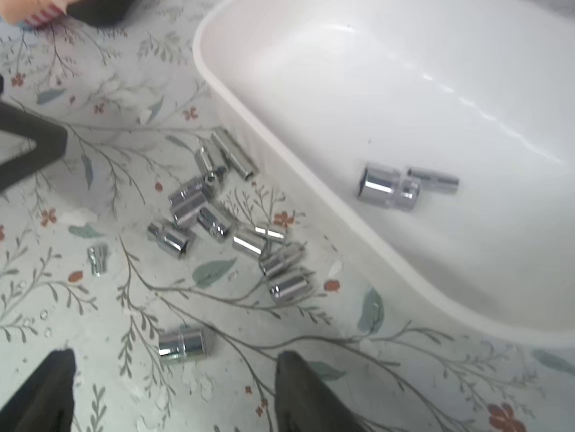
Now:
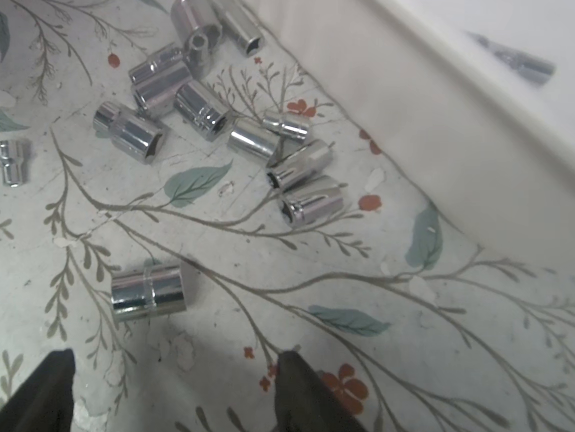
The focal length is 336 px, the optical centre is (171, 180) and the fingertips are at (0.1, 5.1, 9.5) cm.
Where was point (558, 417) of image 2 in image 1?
out of view
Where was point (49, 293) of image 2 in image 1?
[120, 347]
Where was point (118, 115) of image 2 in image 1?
[161, 228]
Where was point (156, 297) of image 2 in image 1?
[186, 350]
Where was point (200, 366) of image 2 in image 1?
[216, 398]
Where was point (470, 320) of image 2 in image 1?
[403, 371]
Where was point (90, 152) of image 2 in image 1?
[144, 251]
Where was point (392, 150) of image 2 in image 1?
[341, 250]
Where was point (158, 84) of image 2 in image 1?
[185, 208]
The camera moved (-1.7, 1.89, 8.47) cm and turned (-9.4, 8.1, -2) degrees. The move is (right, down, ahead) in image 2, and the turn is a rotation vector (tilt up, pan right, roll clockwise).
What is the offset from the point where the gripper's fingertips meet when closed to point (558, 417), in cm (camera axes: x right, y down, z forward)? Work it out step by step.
In image 1: out of view, so can't triangulate
Estimated depth ≈ 11.5 cm
Right of the camera ≈ 13.3 cm
Down from the camera ≈ 7.6 cm
From the fingertips = (right, down, depth) - fingertips = (13.3, 7.6, 11.5) - (0.1, 5.1, 9.5) = (13.2, 2.5, 2.0) cm
If I closed now, would that point be between the fingertips? no
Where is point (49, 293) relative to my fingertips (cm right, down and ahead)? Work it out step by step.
In image 1: (120, 347)
Lens distortion: small
Without the rotation = (120, 347) rotated by (9.4, -8.1, 2) degrees = (70, 284)
Shift in x = 70 - 49 = 21 px
Pixels from centre = 70 - 171 = -101 px
Depth = (focal length × move right - pixels from centre × move ahead) / shift = (336 × (-1.7) - (-101) × 8.47) / 21 = (-571.2 - (-855.47)) / 21 = 284.27 / 21 = 13.5 cm
Right of the camera ≈ -4.9 cm
Down from the camera ≈ 4.2 cm
From the fingertips = (right, down, depth) - fingertips = (-4.9, 4.2, 13.5) - (0.1, 5.1, 9.5) = (-5.0, -0.9, 4.0) cm
If I closed now, would that point be between the fingertips? no
